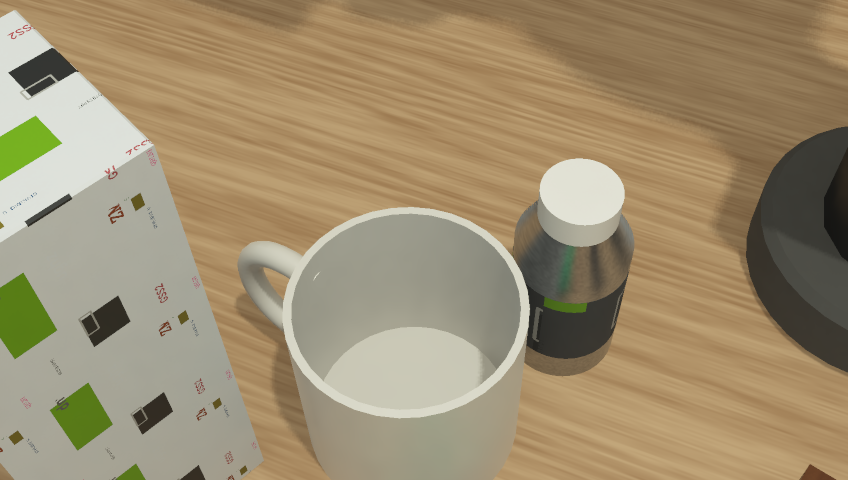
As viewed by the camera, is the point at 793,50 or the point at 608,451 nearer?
the point at 608,451

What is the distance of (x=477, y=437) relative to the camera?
0.369m

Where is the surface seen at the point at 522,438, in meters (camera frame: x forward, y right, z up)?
(0.426, 0.039, -0.080)

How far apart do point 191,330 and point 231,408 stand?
58 millimetres

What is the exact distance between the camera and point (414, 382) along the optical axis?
437 mm

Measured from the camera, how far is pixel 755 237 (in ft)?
1.494

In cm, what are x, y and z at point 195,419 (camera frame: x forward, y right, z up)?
(36.3, -7.8, -6.1)

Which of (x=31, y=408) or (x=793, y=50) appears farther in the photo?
(x=793, y=50)

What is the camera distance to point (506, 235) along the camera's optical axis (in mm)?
484

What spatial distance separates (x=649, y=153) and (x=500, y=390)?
0.199m

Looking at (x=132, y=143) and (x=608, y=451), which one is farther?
(x=608, y=451)

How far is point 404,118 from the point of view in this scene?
0.526 meters

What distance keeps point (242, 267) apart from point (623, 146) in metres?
0.204

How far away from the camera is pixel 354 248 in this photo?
15.56 inches

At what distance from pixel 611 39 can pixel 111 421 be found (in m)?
0.340

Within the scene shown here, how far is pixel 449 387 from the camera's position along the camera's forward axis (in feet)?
1.428

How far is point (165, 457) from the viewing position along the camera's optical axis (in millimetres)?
365

